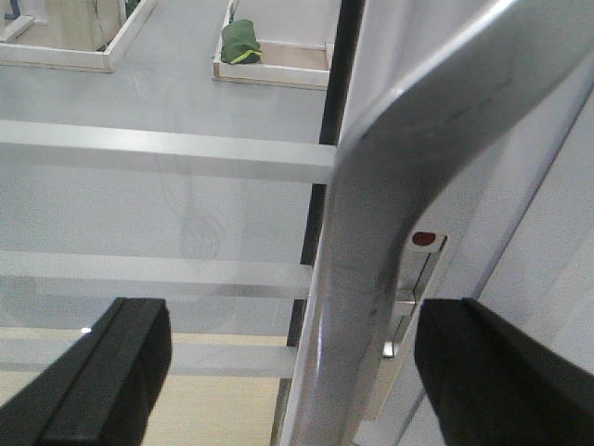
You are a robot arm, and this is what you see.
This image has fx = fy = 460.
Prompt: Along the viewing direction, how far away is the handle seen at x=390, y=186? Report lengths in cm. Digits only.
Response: 10.9

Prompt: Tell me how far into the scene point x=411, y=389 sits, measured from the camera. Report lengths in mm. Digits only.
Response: 254

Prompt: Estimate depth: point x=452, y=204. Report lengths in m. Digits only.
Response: 0.183

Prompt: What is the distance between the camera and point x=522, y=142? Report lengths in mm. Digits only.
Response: 159

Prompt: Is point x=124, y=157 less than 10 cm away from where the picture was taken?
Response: No.

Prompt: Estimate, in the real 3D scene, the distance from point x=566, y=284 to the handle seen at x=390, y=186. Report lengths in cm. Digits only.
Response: 14.4

